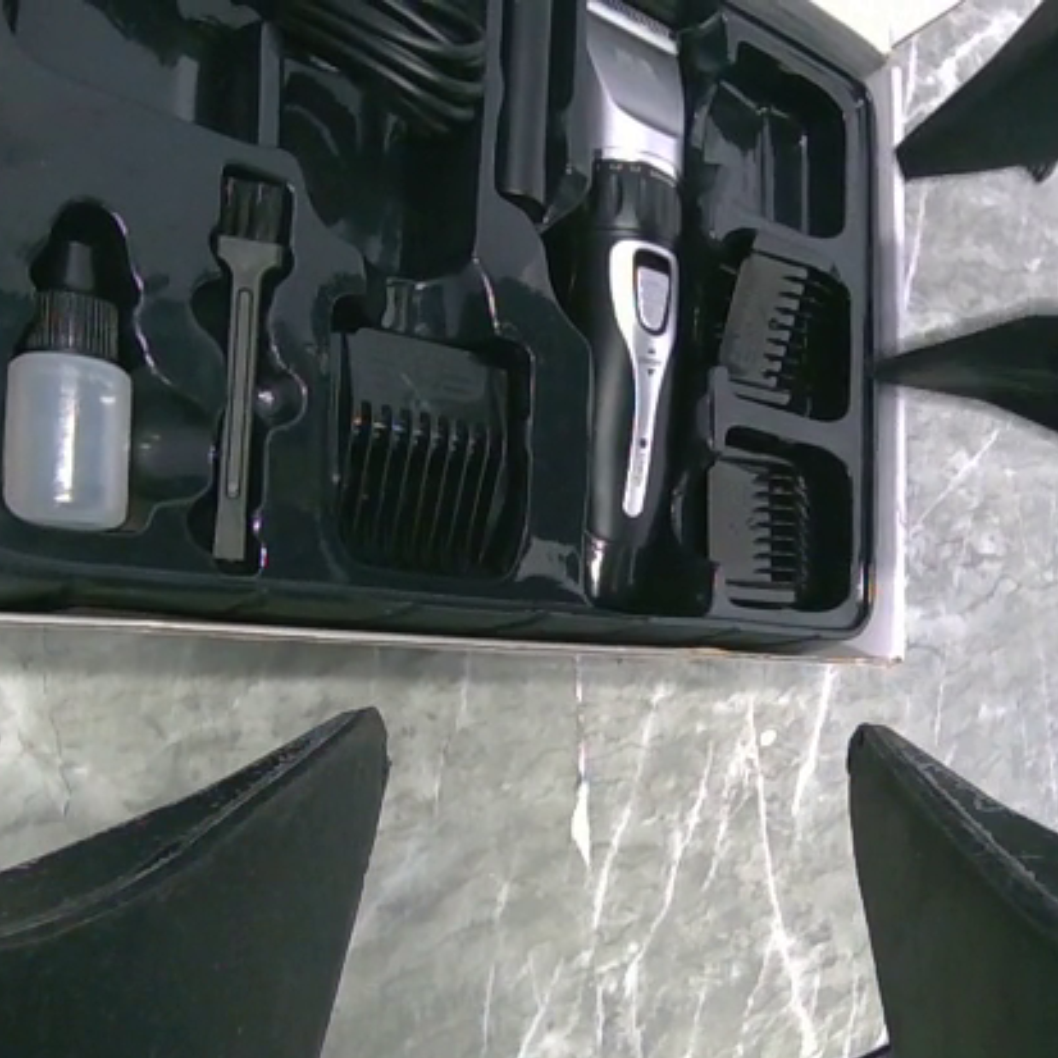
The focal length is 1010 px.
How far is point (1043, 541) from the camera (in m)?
0.508
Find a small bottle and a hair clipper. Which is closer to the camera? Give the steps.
Small bottle: at (70, 408), depth ≈ 18.4 cm
Hair clipper: at (626, 275), depth ≈ 27.6 cm
Depths: 18.4 < 27.6
Answer: small bottle
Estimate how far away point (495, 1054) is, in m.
0.298
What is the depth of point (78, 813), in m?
0.230
